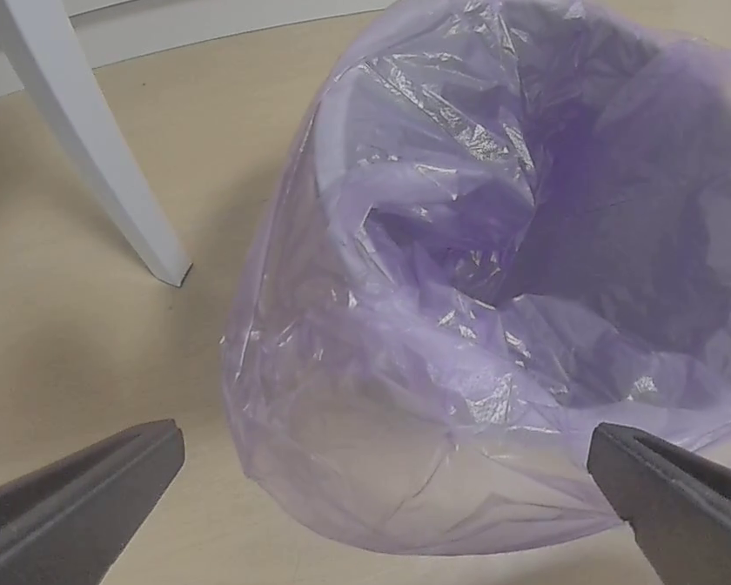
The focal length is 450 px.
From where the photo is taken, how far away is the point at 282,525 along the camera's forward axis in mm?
314

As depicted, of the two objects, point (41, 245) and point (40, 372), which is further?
point (41, 245)

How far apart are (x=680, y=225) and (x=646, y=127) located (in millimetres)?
58

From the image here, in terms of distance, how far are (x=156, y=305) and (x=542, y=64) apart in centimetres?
34.1

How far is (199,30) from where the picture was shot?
1.553ft

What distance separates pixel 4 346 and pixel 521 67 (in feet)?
1.482

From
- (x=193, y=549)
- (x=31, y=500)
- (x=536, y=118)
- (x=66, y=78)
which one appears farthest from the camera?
(x=193, y=549)

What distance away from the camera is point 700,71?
0.591 ft

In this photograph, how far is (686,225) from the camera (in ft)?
0.632

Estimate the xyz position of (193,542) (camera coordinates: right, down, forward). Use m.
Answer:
(-0.123, 0.184, 0.303)

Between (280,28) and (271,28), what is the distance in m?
0.011

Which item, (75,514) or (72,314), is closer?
(75,514)

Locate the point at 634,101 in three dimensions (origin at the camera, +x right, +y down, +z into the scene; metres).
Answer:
(0.148, -0.100, 0.208)

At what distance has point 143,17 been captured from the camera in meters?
0.427

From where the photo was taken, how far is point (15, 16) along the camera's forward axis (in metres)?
0.130

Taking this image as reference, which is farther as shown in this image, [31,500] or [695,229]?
[695,229]

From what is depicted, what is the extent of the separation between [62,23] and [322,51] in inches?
15.89

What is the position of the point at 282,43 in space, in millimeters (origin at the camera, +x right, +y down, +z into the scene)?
(-107, -308, 504)

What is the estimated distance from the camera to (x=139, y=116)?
444 mm

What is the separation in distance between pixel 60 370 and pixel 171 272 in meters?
0.127

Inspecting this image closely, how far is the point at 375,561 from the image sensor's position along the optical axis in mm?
309

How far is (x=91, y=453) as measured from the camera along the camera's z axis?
3.05 inches

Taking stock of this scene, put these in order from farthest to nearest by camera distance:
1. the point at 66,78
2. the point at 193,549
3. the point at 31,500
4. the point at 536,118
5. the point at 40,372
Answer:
1. the point at 40,372
2. the point at 193,549
3. the point at 536,118
4. the point at 66,78
5. the point at 31,500
